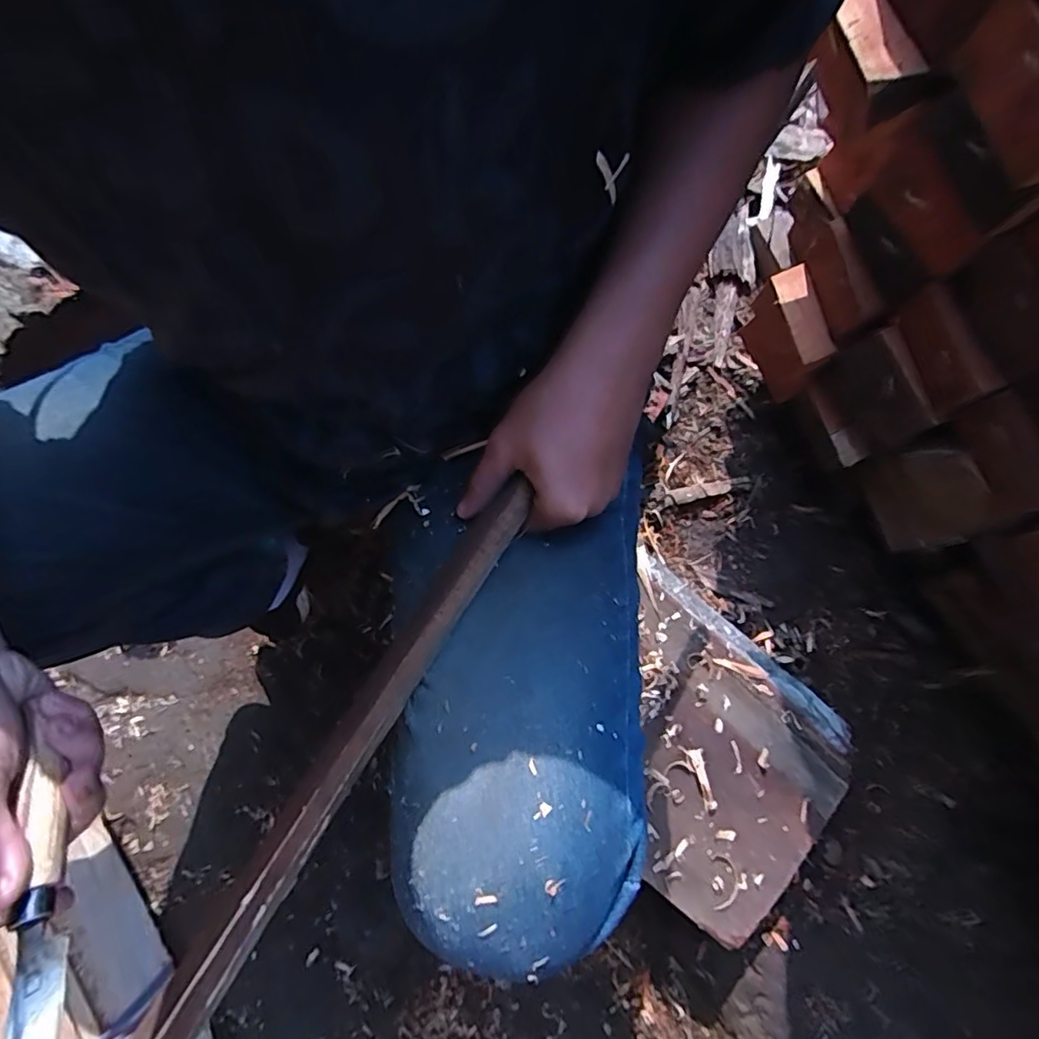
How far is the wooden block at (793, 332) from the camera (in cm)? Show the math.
Edge pixels: (765, 283), (804, 385)
Actual size: about 14.3 cm
Size in pixels = sqrt((804 - 765)^2 + (385 - 283)^2) = 109 px
Focal length: about 580 px
Depth = focal length * actual size / size in pixels = 580 * 14.3 / 109 = 76.1 cm
